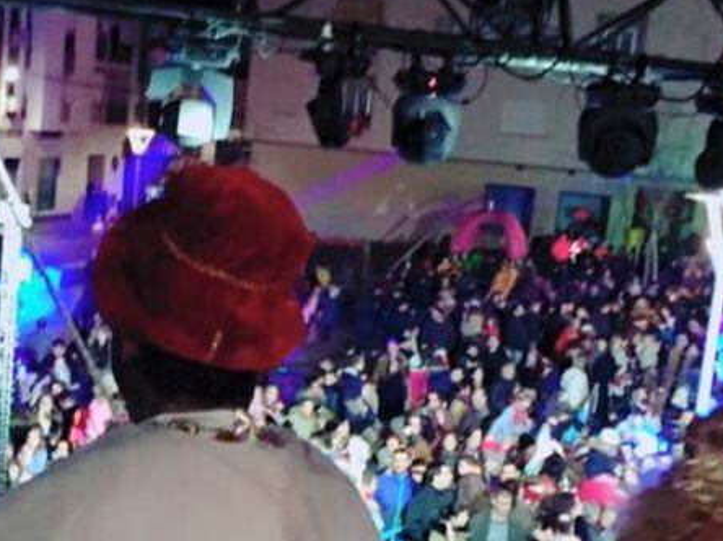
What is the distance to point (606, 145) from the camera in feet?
30.3

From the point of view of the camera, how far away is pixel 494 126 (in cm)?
3471

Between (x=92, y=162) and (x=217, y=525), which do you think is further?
(x=92, y=162)

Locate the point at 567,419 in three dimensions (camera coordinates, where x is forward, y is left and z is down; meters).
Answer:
(15.22, -2.22, 1.63)

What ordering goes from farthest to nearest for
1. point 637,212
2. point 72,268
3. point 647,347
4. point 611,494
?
1. point 637,212
2. point 72,268
3. point 647,347
4. point 611,494

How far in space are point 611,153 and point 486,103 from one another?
2564cm

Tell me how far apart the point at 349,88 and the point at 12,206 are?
350 centimetres

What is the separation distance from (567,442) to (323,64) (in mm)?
6323

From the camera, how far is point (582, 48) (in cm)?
899

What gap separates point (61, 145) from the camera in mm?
34915

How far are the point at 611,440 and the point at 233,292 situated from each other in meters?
12.0

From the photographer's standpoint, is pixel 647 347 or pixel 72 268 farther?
pixel 72 268

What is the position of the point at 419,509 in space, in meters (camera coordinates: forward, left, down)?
(11.11, -0.47, 1.92)

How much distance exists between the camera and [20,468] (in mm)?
10623

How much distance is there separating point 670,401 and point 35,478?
55.4ft

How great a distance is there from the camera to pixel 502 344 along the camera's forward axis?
18.8 m

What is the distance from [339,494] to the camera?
2.16 metres

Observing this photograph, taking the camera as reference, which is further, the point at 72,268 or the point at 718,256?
the point at 72,268

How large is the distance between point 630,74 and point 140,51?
3035 centimetres

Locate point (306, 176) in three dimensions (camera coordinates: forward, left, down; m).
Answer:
(35.99, 1.43, -2.39)

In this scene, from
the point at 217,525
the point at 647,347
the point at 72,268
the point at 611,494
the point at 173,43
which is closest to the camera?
the point at 217,525

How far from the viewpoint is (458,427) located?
13929mm

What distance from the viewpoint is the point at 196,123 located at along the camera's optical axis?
29.1 feet
